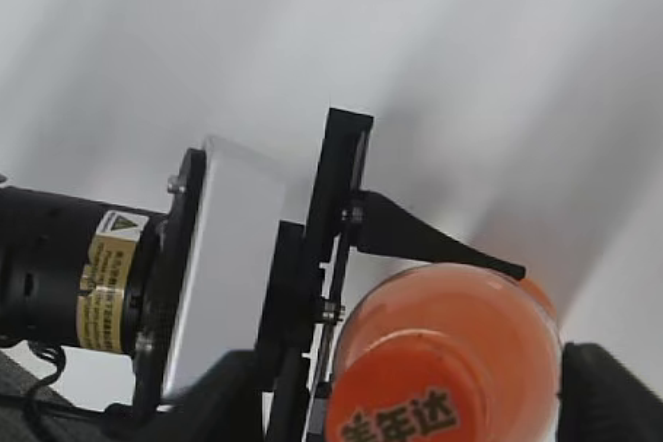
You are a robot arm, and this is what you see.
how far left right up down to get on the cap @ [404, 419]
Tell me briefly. 0.2 cm left and 0.8 cm down, roughly.
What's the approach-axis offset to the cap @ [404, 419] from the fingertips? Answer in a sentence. That'd be 0.6 cm.
